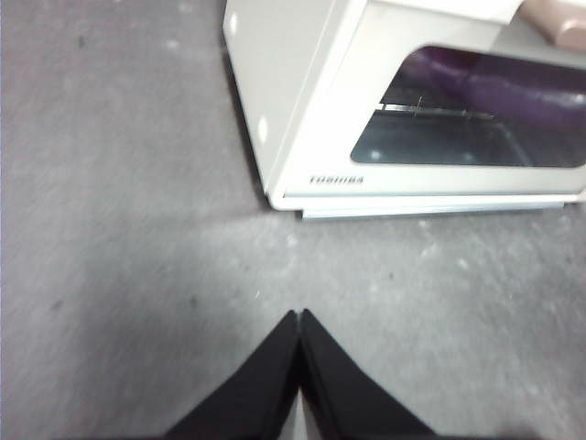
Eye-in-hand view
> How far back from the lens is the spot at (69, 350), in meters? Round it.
0.22 m
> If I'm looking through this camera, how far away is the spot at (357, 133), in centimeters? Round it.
25 cm
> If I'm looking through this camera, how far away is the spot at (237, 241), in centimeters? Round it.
29 cm
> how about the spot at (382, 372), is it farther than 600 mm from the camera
No
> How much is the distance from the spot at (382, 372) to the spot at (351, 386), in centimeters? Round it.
21 cm
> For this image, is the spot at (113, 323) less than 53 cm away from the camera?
Yes
